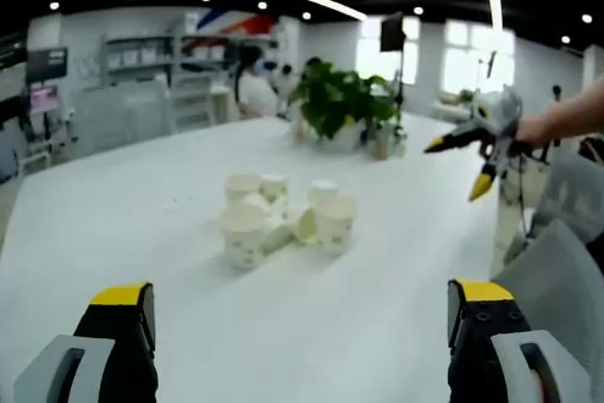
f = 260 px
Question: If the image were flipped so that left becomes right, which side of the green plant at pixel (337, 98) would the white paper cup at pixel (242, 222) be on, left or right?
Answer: Right

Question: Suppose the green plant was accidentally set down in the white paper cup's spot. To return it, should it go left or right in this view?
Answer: Right

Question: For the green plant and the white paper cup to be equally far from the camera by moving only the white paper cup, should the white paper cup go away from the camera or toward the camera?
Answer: Away from the camera

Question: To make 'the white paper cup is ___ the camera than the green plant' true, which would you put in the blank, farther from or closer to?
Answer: Closer to

